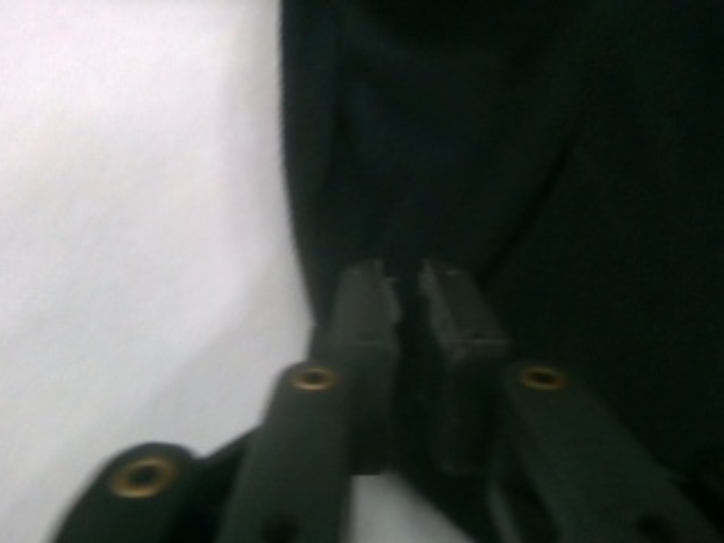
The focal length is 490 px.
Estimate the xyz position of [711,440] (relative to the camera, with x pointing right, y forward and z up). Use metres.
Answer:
(0.086, 0.122, -0.042)

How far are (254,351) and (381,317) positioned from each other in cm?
4.2

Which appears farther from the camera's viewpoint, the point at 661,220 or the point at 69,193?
the point at 661,220

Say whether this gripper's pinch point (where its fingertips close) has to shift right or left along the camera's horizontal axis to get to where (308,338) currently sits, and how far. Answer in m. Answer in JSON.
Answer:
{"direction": "left", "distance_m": 0.021}

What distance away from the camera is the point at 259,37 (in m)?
0.16

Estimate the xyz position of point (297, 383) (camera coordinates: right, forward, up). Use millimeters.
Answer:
(-9, 69, -16)

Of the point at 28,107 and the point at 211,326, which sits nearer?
the point at 211,326

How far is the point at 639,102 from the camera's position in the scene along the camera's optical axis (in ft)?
0.56

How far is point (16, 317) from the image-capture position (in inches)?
4.30

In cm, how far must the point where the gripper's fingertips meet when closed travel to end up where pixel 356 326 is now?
3.2

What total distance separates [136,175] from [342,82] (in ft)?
0.22

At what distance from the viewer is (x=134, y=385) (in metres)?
0.11

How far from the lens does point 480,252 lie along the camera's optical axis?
131 millimetres

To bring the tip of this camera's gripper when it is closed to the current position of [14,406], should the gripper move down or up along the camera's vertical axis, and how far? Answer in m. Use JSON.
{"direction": "down", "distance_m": 0.022}

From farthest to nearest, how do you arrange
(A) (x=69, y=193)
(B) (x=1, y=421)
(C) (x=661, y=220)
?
(C) (x=661, y=220) → (A) (x=69, y=193) → (B) (x=1, y=421)

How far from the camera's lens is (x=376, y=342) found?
7.8cm

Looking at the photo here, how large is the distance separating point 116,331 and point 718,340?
0.16 m

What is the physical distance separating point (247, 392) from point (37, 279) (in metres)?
0.06

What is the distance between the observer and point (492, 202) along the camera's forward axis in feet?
0.46

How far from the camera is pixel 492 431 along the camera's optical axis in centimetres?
7.6

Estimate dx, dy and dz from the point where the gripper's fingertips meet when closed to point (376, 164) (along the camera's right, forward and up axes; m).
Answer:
(-0.004, 0.026, 0.037)

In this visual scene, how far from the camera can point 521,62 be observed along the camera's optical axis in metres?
0.17

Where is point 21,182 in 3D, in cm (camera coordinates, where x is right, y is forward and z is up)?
(-8.8, 12.4, 2.3)

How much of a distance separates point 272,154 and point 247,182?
0.01 m

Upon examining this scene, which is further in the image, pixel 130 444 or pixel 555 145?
pixel 555 145

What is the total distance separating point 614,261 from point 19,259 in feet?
0.52

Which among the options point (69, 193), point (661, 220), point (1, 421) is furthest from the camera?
point (661, 220)
